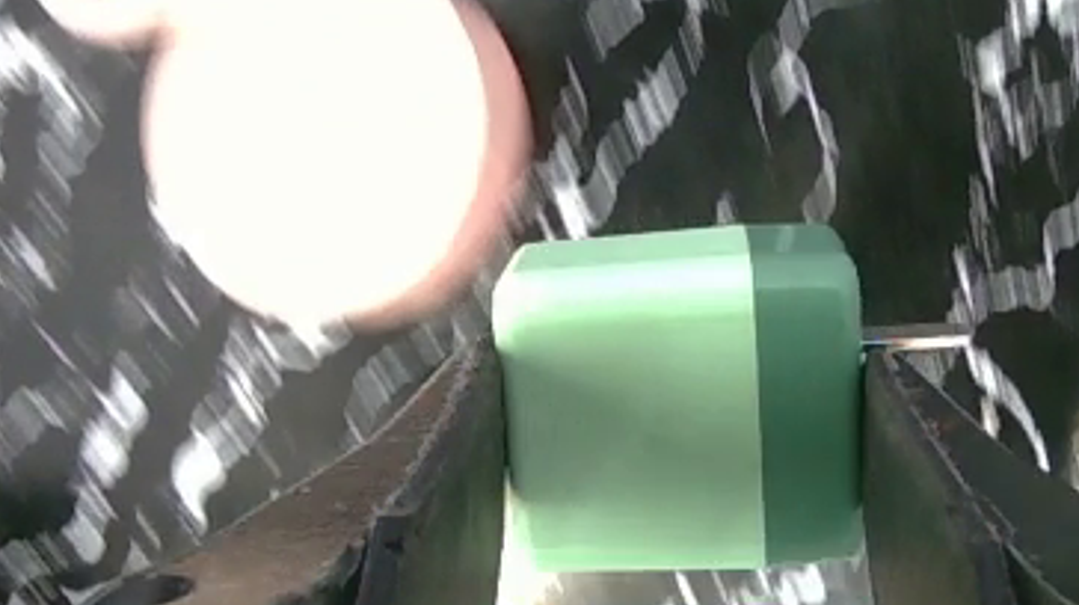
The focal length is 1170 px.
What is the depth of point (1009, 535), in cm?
8.7
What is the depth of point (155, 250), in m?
0.356
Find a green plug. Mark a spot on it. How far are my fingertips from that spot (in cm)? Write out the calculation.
Where the fingertips would meet: pixel (688, 380), depth ≈ 14.9 cm
Green plug: pixel (680, 395), depth ≈ 14.2 cm
Forward = object depth - fingertip depth = 14.2 - 14.9 = -0.7 cm
Right of the fingertips ≈ -0.1 cm
Down from the fingertips ≈ 0.1 cm
Straight-line distance = √(forward² + right² + down²) = √((-0.7)² + (-0.1)² + 0.1²) = 0.7 cm
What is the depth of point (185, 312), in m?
0.350
